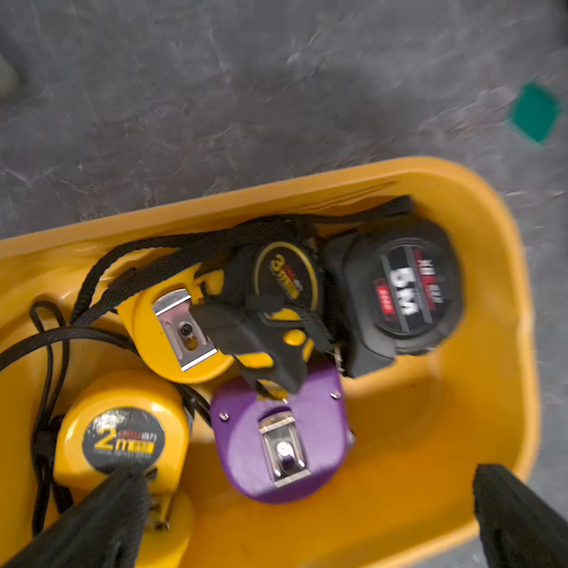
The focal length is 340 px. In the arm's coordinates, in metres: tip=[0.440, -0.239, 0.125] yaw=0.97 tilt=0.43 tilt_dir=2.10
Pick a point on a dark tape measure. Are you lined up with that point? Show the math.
Dark tape measure: at (396, 303)
Spot straight below the gripper: (274, 397)
Gap right in the picture ≈ 0.060 m
Gap up in the picture ≈ 0.042 m
Picture right, in the arm's axes = (cos(yaw), sin(yaw)) = (cos(0.97), sin(0.97)) = (0.565, 0.825)
Picture up, in the arm's axes = (-sin(yaw), cos(yaw)) = (-0.825, 0.565)
Move = gap right * picture right + gap up * picture up = 0.060 * (0.565, 0.825) + 0.042 * (-0.825, 0.565) = (-0.001, 0.073) m
Target = tip + move = (0.440, -0.239) + (-0.001, 0.073) = (0.439, -0.166) m
Distance to move = sqrt((-0.001)^2 + 0.073^2) = 0.073 m
Lined up (within 0.02 m)? 0.073 >= 0.02, so no
